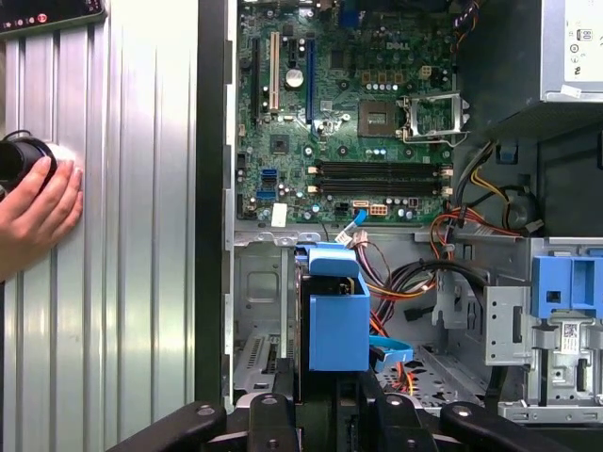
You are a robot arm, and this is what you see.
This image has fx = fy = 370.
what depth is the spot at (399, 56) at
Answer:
I'd estimate 41.8 cm.
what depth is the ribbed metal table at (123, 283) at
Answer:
I'd estimate 43.6 cm.
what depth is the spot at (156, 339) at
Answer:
I'd estimate 44.0 cm.
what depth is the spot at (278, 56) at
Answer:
I'd estimate 40.7 cm.
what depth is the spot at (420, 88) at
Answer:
I'd estimate 41.9 cm.
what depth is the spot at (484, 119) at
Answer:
I'd estimate 36.7 cm.
